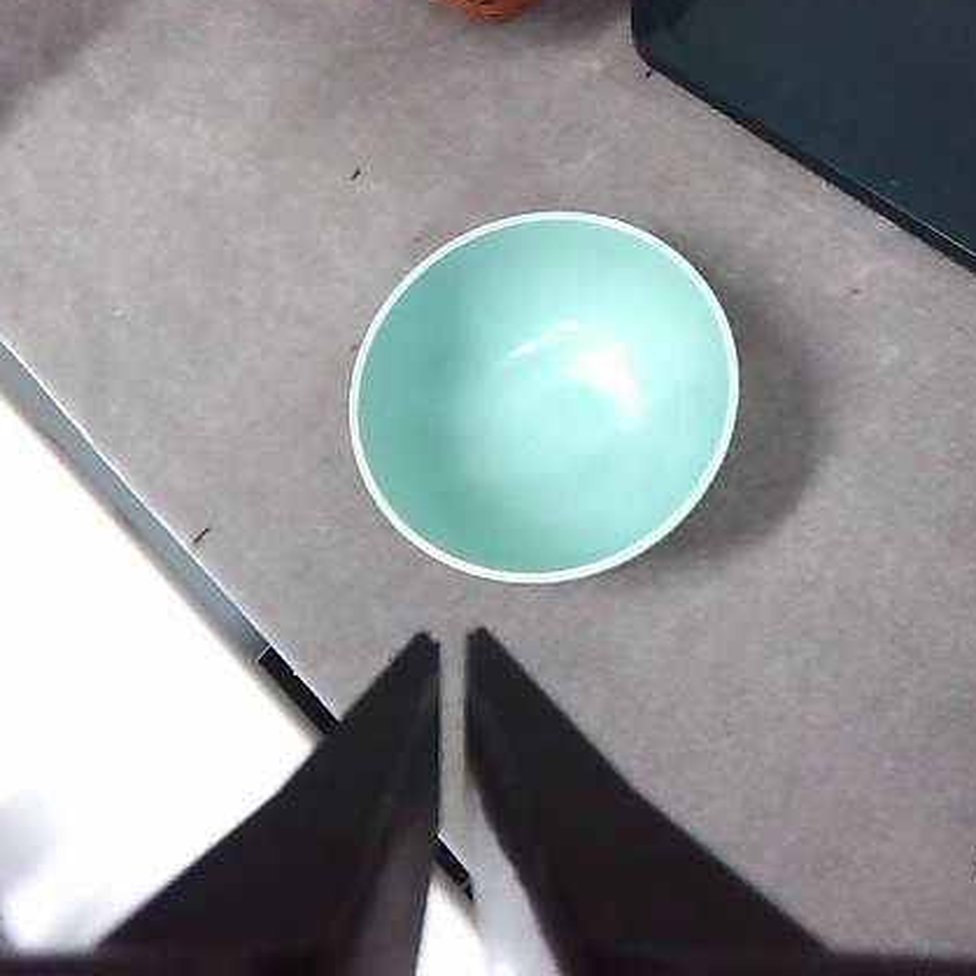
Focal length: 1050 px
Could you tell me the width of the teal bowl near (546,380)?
5.0 in
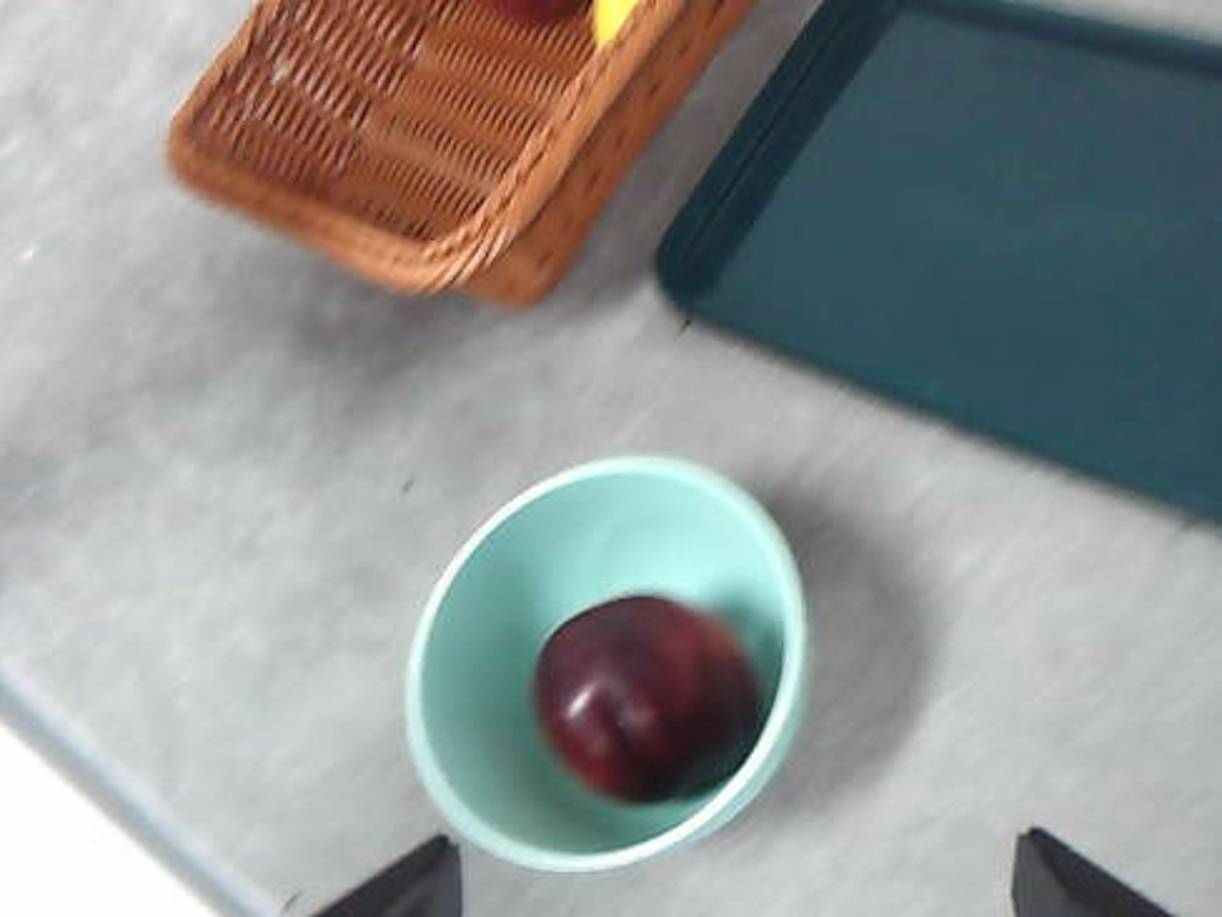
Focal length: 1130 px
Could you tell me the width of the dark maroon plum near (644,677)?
2.4 in
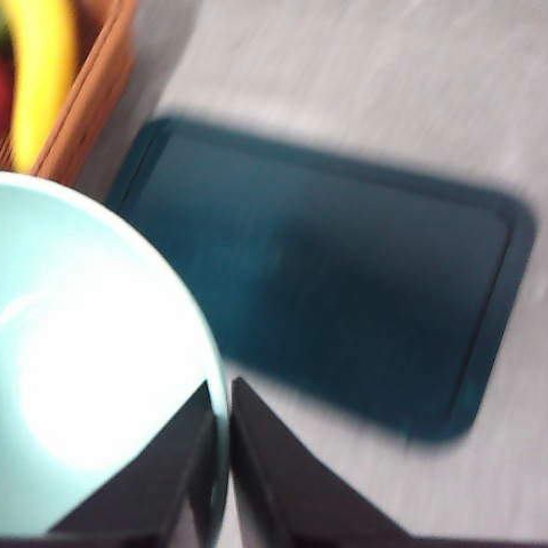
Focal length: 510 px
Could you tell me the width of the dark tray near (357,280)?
5.8 in
